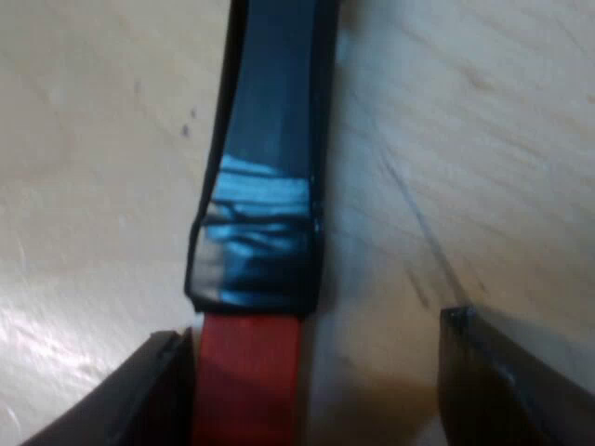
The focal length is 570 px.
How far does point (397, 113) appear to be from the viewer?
13.7 centimetres

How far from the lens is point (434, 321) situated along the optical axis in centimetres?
13.0

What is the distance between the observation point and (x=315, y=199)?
0.106 meters

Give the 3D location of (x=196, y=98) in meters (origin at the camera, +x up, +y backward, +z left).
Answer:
(0.033, -0.140, 0.027)

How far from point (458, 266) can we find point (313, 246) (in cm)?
4.3

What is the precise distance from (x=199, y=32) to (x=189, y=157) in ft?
0.105

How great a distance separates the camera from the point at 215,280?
10.5 centimetres

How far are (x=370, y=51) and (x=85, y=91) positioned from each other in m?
0.071

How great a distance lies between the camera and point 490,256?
13.1cm

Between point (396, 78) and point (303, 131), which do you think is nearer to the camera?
point (303, 131)

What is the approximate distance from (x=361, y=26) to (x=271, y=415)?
9.4cm

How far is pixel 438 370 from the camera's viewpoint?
12.7cm

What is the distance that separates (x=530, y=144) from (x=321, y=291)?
0.060 m

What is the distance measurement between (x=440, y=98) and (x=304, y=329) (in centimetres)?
6.4

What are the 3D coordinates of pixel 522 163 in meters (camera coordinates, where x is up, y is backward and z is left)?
(0.016, -0.134, -0.051)

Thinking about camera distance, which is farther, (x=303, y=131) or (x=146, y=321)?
(x=146, y=321)

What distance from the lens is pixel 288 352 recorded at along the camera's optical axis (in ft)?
0.349

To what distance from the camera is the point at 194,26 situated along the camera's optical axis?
0.142 m

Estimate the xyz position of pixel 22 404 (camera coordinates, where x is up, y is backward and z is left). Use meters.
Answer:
(-0.039, -0.131, 0.065)

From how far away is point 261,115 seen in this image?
0.348 ft

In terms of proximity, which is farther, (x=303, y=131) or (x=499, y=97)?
(x=499, y=97)
